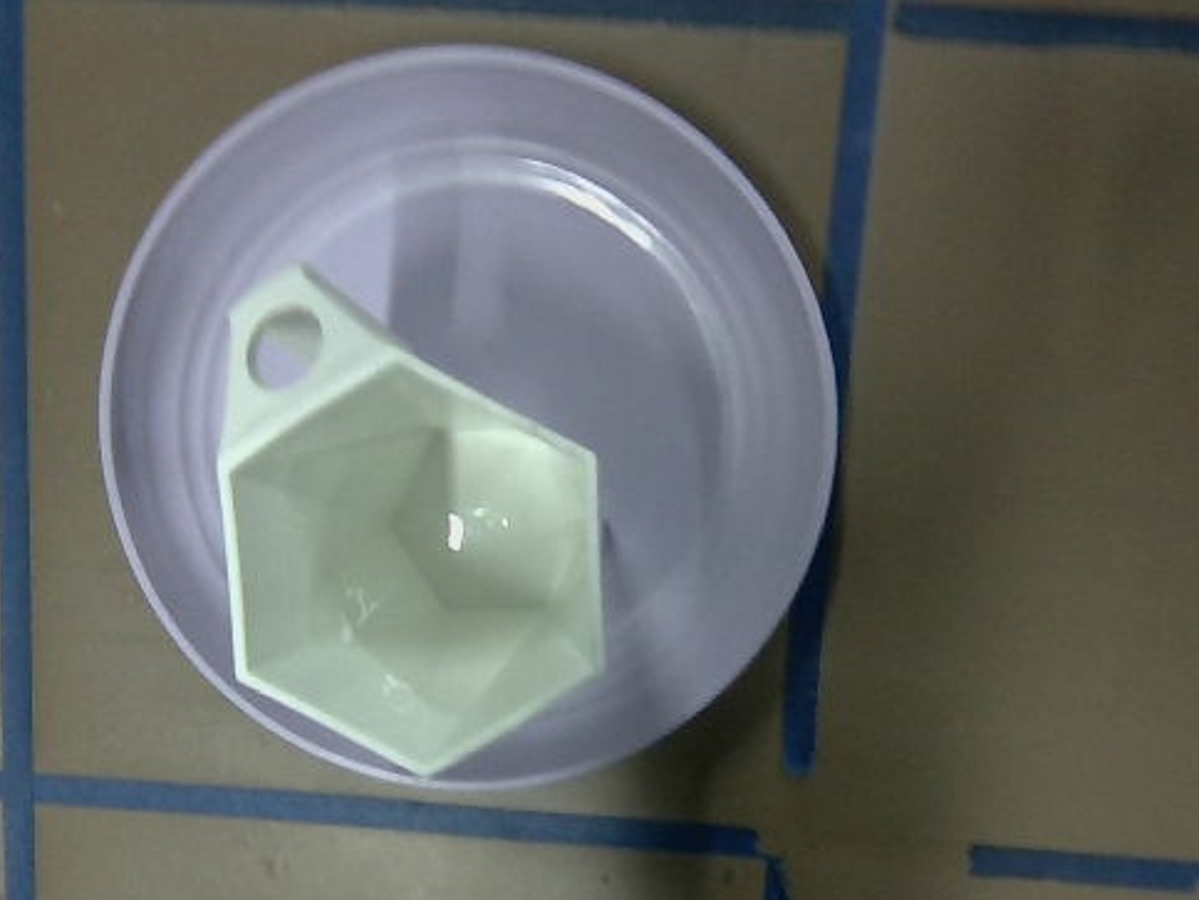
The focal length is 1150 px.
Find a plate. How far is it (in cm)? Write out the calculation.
Pixel: (558, 244)
Edge pixels: (468, 48), (468, 787)
Size in pixels = 787 - 48 = 739 px
Actual size: about 19.6 cm
Depth = focal length * actual size / size in pixels = 1150 * 19.6 / 739 = 30.5 cm
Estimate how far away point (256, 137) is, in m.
0.30
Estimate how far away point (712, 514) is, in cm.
32.4
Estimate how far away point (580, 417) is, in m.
0.33
